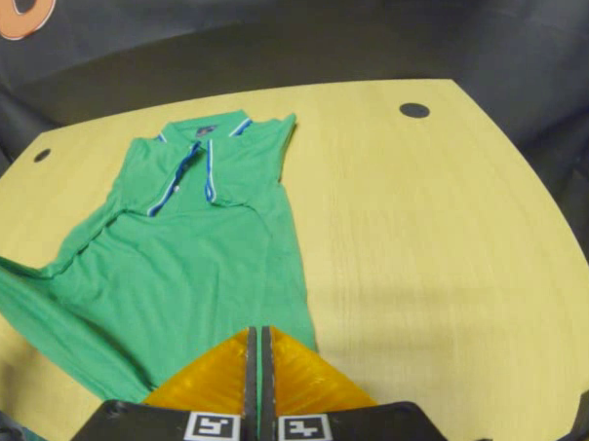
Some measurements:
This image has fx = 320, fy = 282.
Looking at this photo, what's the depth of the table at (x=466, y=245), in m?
0.296 m
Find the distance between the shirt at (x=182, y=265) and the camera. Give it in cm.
31.8 cm
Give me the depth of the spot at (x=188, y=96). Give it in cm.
61.5 cm
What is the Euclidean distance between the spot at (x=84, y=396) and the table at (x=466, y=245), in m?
0.426 m
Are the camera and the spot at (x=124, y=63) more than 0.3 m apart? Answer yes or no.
yes
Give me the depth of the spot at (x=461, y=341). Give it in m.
0.227 m
